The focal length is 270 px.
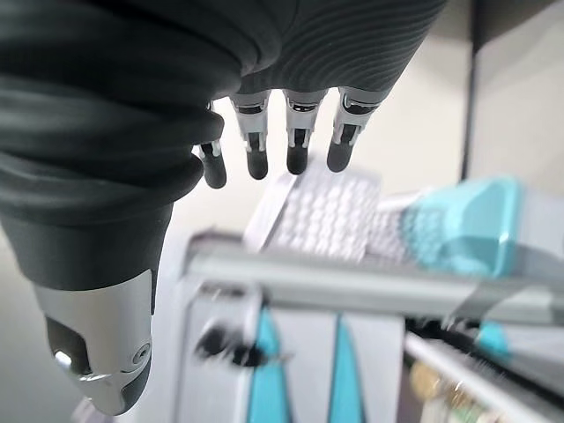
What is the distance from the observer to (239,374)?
0.268 metres

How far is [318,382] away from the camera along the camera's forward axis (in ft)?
0.861

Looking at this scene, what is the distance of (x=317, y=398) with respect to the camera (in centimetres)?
26.2

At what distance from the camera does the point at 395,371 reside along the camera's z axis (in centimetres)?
26.9

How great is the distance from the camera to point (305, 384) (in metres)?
0.262

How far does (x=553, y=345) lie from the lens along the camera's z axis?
29.5 cm

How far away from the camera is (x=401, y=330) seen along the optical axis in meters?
0.276
